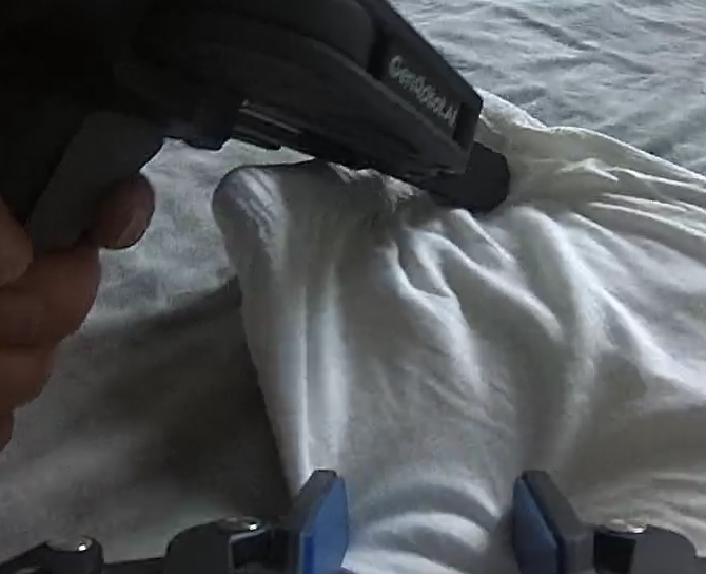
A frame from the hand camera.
- How far back from the lens is point x=267, y=447? Use millimeters. Number only.
= 170
- How far does point x=591, y=414 lie from the point of view of this shot? Use millimeters. Number only.
= 159
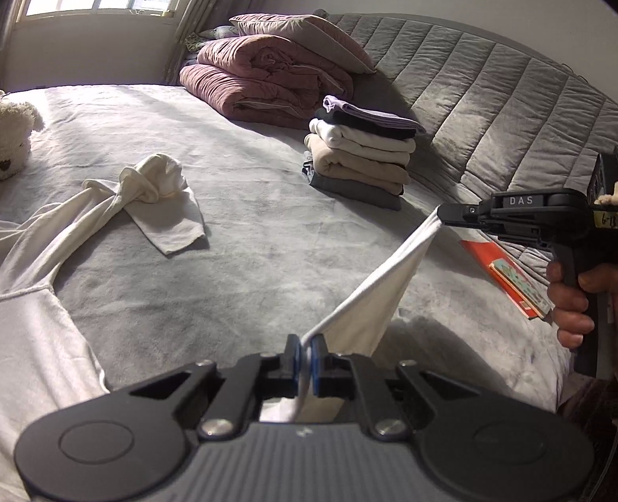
- How far back from the lens is the quilted headboard seen at x=487, y=110? Use millimeters. Number only.
= 702
- How far does the grey bed seen at x=248, y=237 lie from the point of view of this shot? Use millimeters. Number only.
= 325
